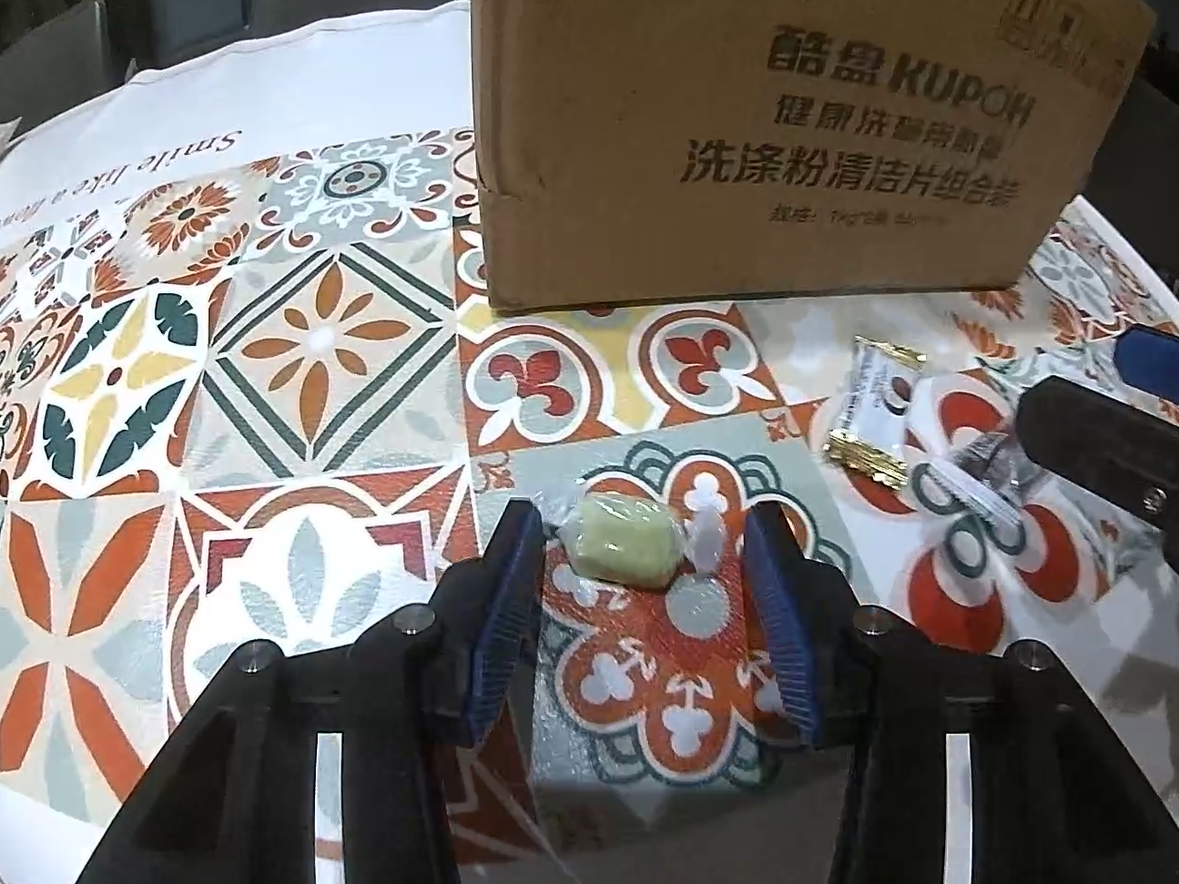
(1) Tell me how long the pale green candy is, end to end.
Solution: 2.8 cm
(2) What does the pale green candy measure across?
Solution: 2.0 cm
